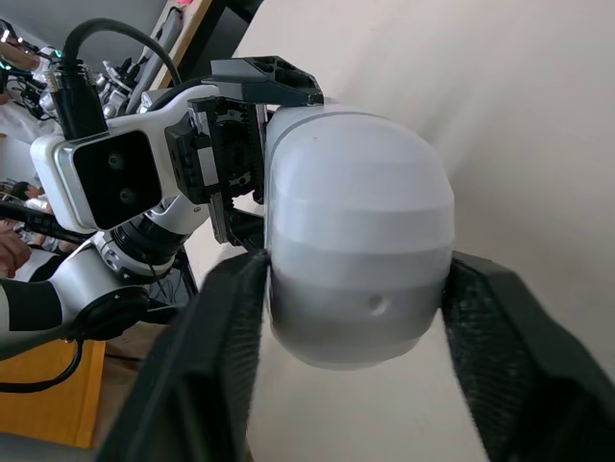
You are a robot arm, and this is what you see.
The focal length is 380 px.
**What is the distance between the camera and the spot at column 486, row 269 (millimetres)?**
Approximately 81 mm

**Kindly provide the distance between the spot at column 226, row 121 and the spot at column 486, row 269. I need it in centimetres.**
Approximately 14.0 cm

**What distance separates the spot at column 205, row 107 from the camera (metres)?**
Approximately 0.174 m

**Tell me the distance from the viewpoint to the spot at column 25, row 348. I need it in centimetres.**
Approximately 28.0 cm

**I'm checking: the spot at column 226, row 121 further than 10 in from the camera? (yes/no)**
No

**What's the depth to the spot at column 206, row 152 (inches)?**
Approximately 7.0 in

